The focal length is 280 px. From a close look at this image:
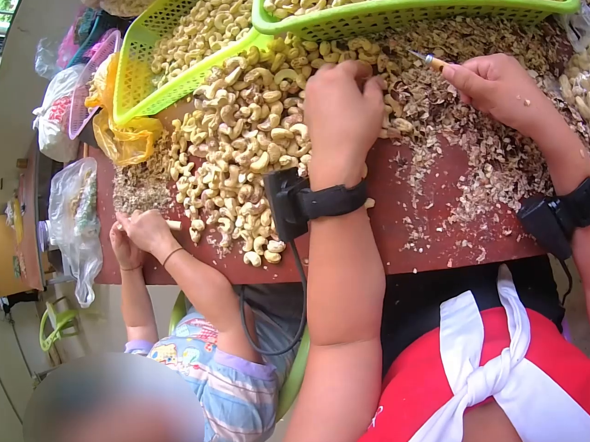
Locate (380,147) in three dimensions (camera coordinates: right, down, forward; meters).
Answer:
(0.090, -0.079, 0.286)

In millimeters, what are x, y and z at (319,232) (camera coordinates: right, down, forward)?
(22, 11, 255)

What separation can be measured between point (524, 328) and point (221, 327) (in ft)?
1.171

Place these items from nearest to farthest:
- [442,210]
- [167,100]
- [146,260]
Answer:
[442,210]
[167,100]
[146,260]

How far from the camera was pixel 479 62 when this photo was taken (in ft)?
0.570

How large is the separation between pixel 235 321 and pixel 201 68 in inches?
12.86

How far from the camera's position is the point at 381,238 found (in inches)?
11.58

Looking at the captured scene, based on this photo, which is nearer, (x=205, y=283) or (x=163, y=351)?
(x=205, y=283)

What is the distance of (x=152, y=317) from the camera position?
506 mm

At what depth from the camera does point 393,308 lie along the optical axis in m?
0.373

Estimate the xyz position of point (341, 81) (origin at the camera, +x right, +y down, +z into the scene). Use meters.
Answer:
(0.037, -0.119, 0.219)

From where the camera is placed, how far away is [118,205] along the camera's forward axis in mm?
513

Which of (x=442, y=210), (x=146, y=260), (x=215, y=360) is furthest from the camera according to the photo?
(x=146, y=260)

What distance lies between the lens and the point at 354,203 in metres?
0.232

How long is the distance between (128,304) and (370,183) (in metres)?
0.492

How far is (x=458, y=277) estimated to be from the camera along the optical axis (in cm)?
32.5

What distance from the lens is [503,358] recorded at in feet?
0.489

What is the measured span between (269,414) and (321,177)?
35.4cm

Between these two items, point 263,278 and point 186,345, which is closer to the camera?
point 263,278

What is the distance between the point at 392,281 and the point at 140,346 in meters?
0.491

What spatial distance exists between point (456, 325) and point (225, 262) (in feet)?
1.018

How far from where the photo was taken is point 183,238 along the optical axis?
16.44 inches
